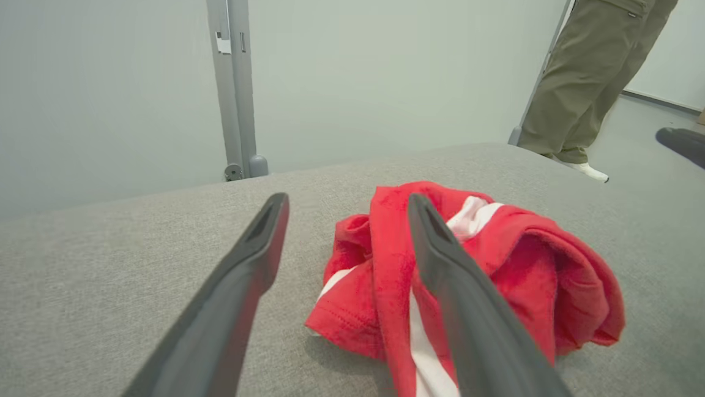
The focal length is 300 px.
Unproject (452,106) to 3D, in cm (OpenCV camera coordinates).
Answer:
(29.8, -27.5, 89.1)

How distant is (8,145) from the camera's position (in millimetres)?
435

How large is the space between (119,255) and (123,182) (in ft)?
1.35

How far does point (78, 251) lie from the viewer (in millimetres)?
235

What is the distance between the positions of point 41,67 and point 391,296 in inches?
24.13

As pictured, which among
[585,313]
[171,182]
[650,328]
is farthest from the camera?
[171,182]

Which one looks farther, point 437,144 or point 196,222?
point 437,144

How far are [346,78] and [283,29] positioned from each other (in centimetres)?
17.6

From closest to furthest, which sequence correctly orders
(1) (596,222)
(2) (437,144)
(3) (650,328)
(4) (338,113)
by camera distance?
1. (3) (650,328)
2. (1) (596,222)
3. (4) (338,113)
4. (2) (437,144)

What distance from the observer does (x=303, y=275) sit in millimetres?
238

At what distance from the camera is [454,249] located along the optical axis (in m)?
0.08

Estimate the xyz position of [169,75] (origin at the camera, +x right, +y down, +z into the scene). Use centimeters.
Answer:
(-32.4, -21.9, 50.2)

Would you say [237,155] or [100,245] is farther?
[237,155]

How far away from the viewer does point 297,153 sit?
0.73 metres

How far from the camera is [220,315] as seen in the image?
0.06 metres

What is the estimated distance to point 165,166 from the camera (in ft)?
1.89

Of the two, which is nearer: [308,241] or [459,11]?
[308,241]

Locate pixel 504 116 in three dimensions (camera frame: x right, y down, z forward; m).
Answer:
(0.523, -0.282, 1.033)

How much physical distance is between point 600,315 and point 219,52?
2.032 ft

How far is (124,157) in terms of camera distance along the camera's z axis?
20.90 inches

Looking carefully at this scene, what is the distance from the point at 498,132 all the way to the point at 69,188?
1191 millimetres

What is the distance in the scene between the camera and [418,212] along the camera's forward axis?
9.7cm

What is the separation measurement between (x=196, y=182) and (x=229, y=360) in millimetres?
645
